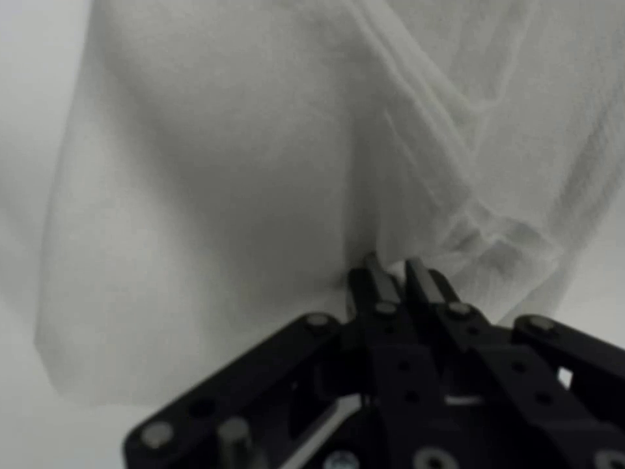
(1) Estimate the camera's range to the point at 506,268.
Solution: Depth: 7.0 inches.
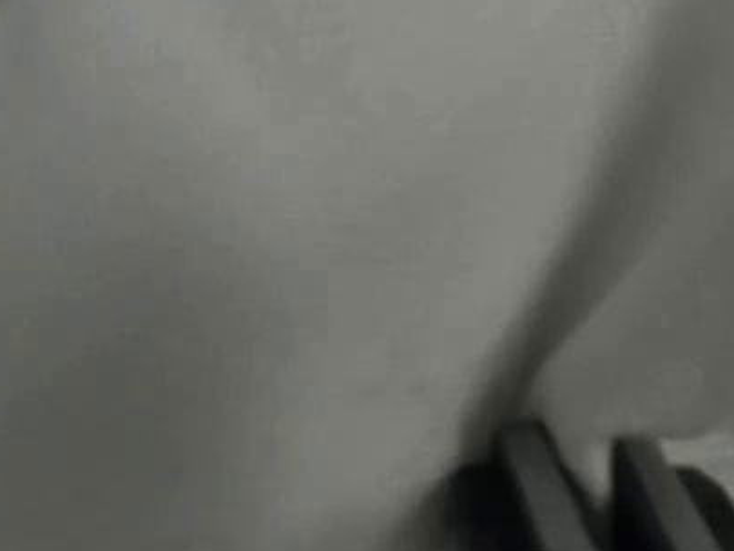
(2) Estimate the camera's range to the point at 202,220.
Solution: Depth: 6.3 inches.
